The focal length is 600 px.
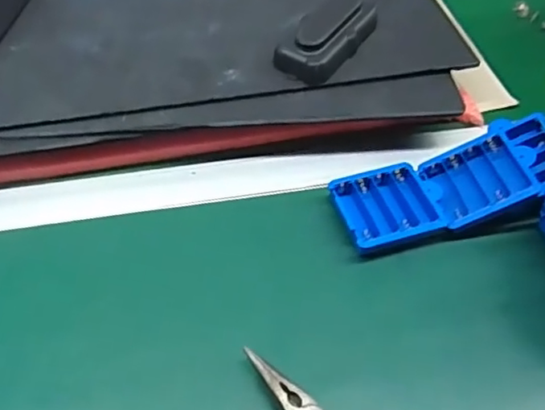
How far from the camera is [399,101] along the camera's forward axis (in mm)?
481

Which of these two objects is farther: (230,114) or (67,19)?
(67,19)

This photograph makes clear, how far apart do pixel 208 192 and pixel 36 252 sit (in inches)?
5.16

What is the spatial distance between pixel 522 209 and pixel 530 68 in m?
0.197

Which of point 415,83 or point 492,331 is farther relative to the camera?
point 415,83

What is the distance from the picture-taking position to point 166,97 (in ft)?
1.531

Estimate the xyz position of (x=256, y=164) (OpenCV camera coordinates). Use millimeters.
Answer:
(-13, -32, 476)

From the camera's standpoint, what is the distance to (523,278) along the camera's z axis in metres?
0.429

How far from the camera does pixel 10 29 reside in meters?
0.513

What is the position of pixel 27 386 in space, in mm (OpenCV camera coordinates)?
(-149, 110, 369)

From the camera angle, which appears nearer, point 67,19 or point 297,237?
point 297,237

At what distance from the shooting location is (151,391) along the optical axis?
0.369 metres

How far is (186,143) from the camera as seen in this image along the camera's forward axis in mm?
470

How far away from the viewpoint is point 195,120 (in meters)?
0.459

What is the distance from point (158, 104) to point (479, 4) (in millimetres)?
386

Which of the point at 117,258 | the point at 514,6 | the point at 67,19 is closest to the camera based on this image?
the point at 117,258

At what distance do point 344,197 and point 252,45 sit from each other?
6.21 inches

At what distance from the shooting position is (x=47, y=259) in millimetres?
423

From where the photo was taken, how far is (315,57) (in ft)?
1.555

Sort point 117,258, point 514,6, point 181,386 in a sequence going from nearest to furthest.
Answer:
point 181,386, point 117,258, point 514,6

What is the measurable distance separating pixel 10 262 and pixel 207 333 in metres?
0.152

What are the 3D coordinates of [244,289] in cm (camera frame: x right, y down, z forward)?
(-1.9, 5.7, 41.0)

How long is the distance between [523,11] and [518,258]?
318mm
